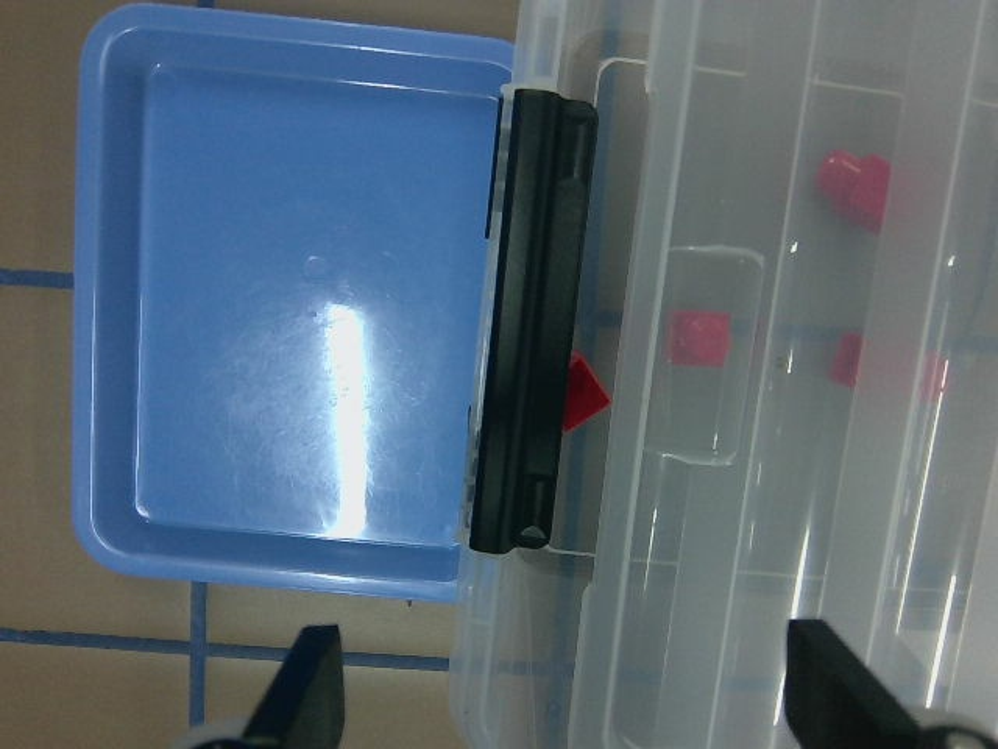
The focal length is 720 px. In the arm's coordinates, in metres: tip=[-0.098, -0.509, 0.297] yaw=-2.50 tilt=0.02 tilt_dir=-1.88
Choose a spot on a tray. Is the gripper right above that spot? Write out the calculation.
Tray: at (281, 312)
Where the gripper would land: (531, 492)
Gap right in the image ≈ -0.146 m
Gap up in the image ≈ 0.070 m
Image right, in the arm's axes = (cos(yaw), sin(yaw)) = (cos(-2.50), sin(-2.50)) = (-0.801, -0.598)
Image up, in the arm's axes = (-sin(yaw), cos(yaw)) = (0.598, -0.801)
Move = gap right × image right + gap up × image up = -0.146 × (-0.801, -0.598) + 0.070 × (0.598, -0.801) = (0.159, 0.031) m
New position = tip + move = (-0.098, -0.509) + (0.159, 0.031) = (0.061, -0.478) m
Distance to move = √(0.159² + 0.031²) = 0.162 m
Lined up (within 0.02 m)? 0.162 ≥ 0.02, so no
